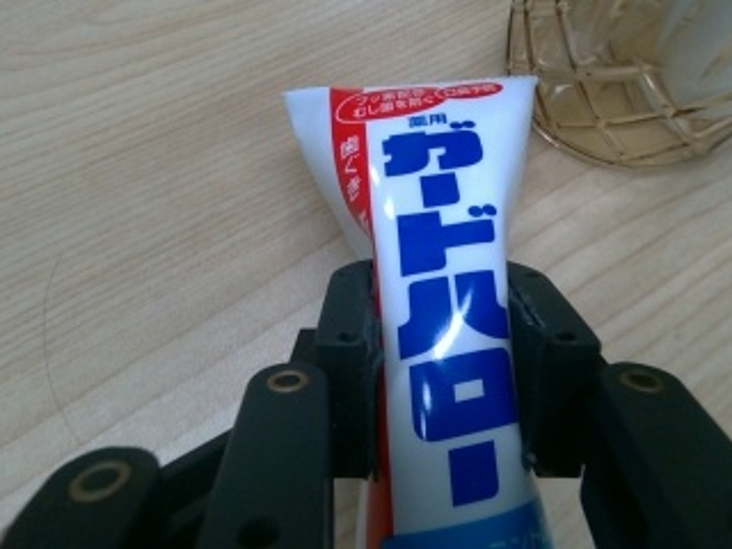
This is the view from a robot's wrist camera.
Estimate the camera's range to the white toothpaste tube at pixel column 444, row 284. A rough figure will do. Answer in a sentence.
That's 84 mm.
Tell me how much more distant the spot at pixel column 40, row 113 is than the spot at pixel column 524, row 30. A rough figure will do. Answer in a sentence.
It's 35 mm farther away.
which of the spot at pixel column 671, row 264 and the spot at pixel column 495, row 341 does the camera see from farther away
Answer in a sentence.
The spot at pixel column 671, row 264 is farther.
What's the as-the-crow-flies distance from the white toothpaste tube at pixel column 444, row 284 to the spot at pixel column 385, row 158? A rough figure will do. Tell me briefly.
26 mm or so.
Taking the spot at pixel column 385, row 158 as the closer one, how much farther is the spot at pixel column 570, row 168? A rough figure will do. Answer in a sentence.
It's 43 mm deeper.
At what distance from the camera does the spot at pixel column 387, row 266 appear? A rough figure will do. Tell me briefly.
87 mm from the camera.
